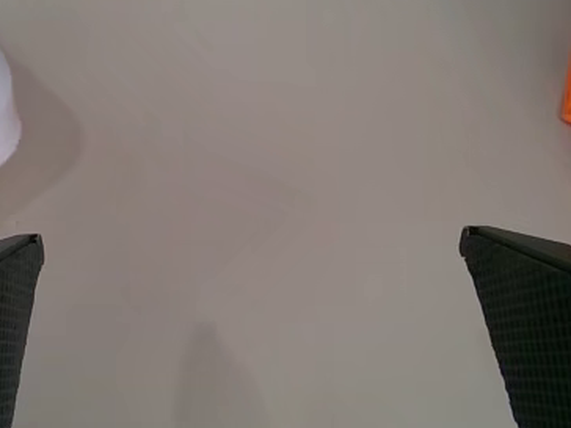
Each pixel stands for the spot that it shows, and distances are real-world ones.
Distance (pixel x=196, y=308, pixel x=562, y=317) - 109 mm
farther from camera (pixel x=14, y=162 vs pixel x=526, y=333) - Pixel x=14, y=162
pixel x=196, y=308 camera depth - 171 mm
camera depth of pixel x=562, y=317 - 79 mm
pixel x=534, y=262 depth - 85 mm
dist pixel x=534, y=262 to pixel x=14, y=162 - 138 mm
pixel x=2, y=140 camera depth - 157 mm
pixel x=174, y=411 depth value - 155 mm
